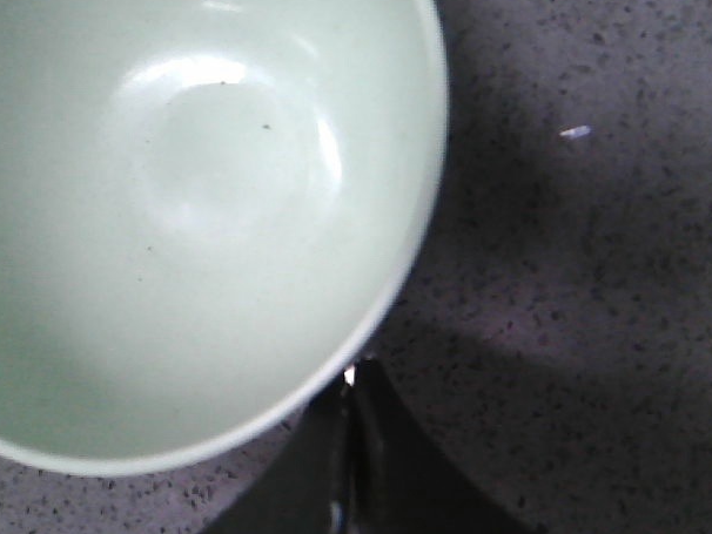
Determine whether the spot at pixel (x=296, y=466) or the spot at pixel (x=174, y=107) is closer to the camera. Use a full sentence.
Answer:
In the comparison between the spot at pixel (x=296, y=466) and the spot at pixel (x=174, y=107), the closer to the camera is the spot at pixel (x=296, y=466).
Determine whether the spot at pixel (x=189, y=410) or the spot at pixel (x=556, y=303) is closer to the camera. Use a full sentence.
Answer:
In the comparison between the spot at pixel (x=189, y=410) and the spot at pixel (x=556, y=303), the closer to the camera is the spot at pixel (x=189, y=410).
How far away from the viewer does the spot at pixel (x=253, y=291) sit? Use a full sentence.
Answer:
From the look of it, the spot at pixel (x=253, y=291) is 146mm from the camera.
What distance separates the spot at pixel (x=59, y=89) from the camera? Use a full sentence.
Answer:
The spot at pixel (x=59, y=89) appears at a camera distance of 150mm.
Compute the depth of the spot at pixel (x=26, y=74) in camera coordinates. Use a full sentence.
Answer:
In this image, the depth of the spot at pixel (x=26, y=74) is roughly 145mm.
